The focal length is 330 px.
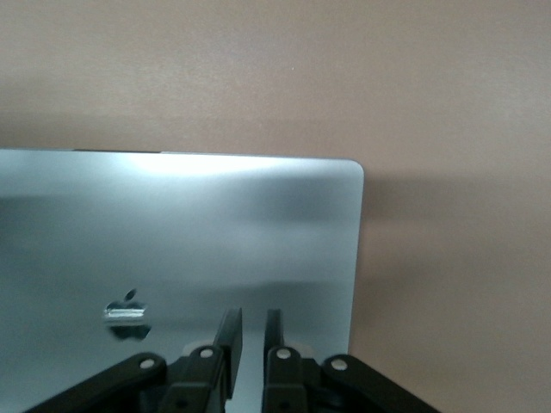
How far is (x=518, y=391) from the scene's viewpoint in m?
0.250

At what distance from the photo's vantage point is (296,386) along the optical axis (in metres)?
0.093

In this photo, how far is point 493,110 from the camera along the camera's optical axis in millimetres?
211

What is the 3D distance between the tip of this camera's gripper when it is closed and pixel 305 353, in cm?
8.0

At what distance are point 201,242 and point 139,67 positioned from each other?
4.55 inches

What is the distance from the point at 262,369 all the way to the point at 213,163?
0.485 ft

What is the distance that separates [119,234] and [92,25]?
129 mm

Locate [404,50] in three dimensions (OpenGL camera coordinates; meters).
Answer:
(0.078, 0.097, -0.204)

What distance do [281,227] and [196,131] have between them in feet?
0.268

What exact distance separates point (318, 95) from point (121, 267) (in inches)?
6.67

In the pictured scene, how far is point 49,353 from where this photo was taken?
232mm

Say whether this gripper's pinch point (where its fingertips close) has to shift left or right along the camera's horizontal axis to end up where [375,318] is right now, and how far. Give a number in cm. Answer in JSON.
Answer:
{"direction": "right", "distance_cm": 8.1}

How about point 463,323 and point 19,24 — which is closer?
point 19,24

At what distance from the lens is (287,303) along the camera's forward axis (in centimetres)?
22.5

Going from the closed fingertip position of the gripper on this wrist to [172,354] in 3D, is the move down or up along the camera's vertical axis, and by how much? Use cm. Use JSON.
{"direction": "down", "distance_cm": 4.3}

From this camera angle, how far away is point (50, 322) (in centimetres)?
22.7

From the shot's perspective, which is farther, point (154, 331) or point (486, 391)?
point (486, 391)

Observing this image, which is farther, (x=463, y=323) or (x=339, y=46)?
(x=463, y=323)

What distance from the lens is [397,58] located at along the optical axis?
0.671 feet

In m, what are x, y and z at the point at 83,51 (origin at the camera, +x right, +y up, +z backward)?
(-0.119, 0.096, -0.202)

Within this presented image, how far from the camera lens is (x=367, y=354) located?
9.54 inches

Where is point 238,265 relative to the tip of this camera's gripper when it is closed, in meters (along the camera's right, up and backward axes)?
(-0.015, 0.022, -0.056)

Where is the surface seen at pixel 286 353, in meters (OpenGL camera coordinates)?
(0.003, -0.051, -0.116)

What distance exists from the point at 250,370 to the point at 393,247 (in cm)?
13.2

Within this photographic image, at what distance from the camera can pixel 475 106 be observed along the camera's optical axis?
21.0cm
